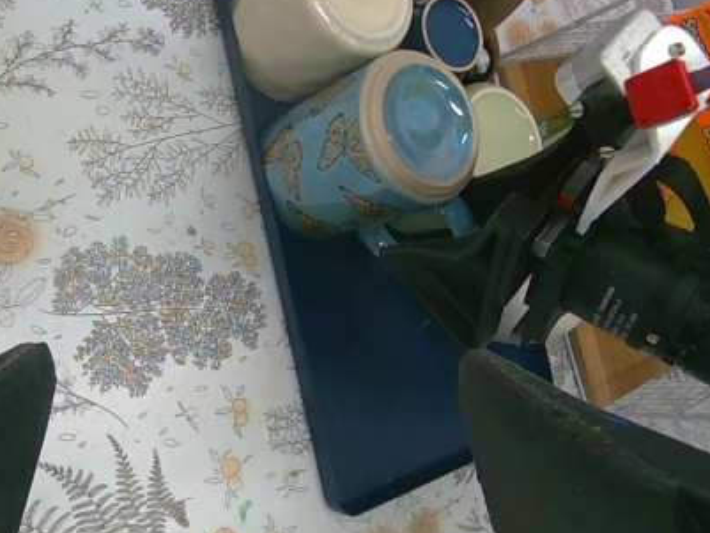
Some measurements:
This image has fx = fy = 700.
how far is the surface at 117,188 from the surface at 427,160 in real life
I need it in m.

Roughly 0.174m.

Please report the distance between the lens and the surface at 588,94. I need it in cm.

Roughly 27.1cm.

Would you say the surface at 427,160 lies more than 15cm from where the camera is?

Yes.

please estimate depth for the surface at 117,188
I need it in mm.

Roughly 386mm.

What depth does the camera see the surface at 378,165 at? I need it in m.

Roughly 0.361m.

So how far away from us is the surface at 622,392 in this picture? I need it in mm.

Roughly 610mm.

